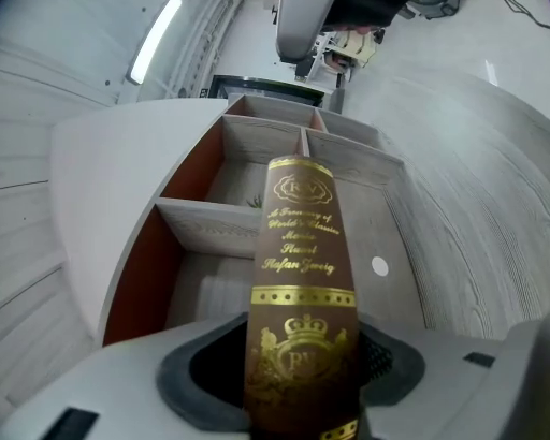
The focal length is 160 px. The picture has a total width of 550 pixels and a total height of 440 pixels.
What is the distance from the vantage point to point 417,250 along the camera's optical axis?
0.33 meters

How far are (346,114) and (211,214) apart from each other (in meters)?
3.30

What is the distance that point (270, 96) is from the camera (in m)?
3.13

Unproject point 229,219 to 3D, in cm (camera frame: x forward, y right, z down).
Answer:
(20.7, -5.9, -0.1)

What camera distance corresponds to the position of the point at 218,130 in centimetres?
37.3

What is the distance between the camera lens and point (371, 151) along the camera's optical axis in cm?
41.2

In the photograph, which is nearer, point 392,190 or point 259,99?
point 392,190

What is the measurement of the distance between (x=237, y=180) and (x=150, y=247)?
11.11 inches

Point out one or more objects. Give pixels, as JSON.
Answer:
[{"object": "brown gilt-spined book", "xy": [300, 274]}]

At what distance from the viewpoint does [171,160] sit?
2.149 feet

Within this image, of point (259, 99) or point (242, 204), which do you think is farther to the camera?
point (259, 99)

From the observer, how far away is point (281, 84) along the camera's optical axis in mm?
2870

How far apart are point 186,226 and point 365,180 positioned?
533mm

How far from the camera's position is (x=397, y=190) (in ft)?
1.43

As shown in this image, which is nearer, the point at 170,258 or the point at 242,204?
the point at 170,258

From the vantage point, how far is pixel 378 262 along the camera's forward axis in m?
0.34

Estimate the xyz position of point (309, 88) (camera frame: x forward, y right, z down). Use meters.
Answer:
(2.885, 0.675, -2.786)

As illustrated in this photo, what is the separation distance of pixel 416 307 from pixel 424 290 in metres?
0.05
